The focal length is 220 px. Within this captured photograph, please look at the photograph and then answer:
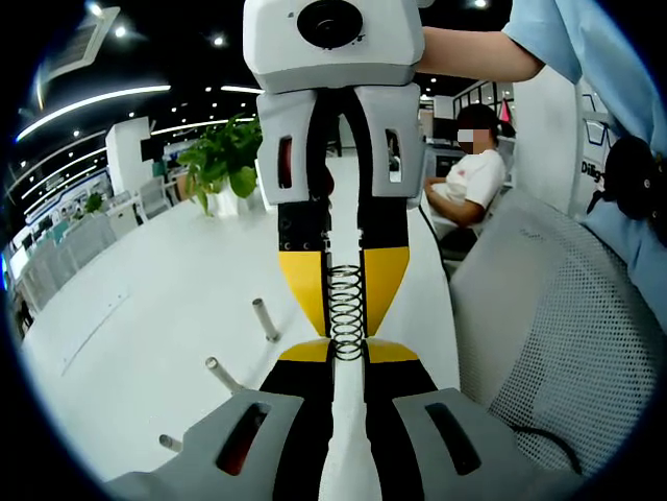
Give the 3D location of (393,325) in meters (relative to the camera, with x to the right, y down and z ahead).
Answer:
(0.058, 0.092, 0.234)

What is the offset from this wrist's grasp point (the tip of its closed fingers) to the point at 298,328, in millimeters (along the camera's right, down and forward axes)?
(-54, 39, 125)

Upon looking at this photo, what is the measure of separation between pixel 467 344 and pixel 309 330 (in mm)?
180

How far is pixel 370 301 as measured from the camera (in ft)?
0.318

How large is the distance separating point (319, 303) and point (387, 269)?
0.034 m

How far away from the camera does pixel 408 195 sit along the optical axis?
3.71 inches

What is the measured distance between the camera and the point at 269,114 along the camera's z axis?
0.093 metres

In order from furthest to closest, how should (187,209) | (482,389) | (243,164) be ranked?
1. (187,209)
2. (243,164)
3. (482,389)

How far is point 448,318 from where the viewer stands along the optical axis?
229 mm

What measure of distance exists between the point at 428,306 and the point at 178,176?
448.2 centimetres

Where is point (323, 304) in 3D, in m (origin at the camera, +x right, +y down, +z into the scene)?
(-0.009, 0.028, 0.099)

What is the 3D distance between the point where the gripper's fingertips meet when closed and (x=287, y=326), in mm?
151

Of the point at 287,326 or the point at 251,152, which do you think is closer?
the point at 287,326

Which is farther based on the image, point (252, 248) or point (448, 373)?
point (252, 248)

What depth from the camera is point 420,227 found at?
1.482 feet

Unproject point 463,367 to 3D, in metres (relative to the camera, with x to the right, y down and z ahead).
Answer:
(0.127, 0.131, 0.180)

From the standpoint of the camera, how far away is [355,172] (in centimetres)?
103.0

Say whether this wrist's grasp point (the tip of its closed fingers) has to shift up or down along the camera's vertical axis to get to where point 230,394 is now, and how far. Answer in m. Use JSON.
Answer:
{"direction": "down", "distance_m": 0.088}

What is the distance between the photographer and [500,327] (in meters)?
0.167

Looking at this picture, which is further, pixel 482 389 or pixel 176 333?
pixel 176 333

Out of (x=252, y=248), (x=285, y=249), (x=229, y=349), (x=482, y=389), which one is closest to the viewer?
(x=285, y=249)

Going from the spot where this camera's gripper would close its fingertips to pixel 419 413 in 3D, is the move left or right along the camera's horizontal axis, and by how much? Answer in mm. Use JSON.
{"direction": "right", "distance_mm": 19}

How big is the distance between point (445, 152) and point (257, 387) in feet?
9.725

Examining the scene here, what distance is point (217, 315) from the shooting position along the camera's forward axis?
0.842 ft

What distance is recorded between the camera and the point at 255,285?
0.315 meters

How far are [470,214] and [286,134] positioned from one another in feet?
2.864

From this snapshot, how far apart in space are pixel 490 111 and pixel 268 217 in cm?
107.3
